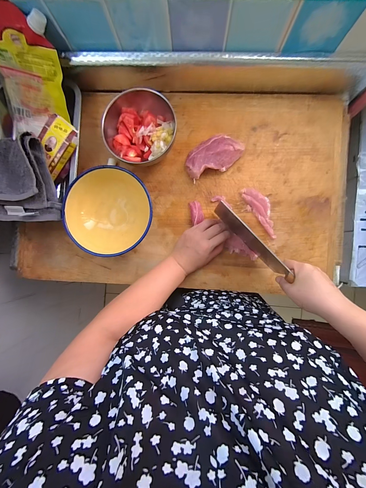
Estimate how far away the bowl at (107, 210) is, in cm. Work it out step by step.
Edge pixels: (107, 165), (107, 257)
Physical size: about 19.1 cm
Apparent size = 257 - 165 = 92 px
Focal length: about 210 px
Depth = focal length * physical size / apparent size = 210 * 19.1 / 92 = 43.6 cm
